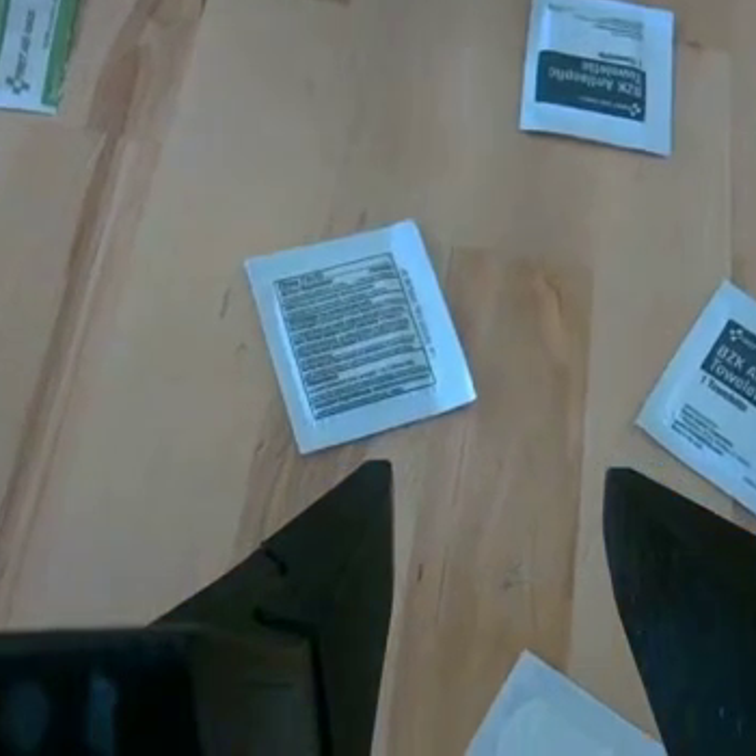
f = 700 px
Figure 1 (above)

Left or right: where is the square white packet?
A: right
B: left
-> A
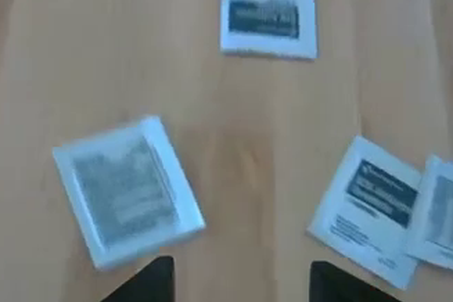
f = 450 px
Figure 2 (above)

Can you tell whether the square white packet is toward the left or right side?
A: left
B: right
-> A
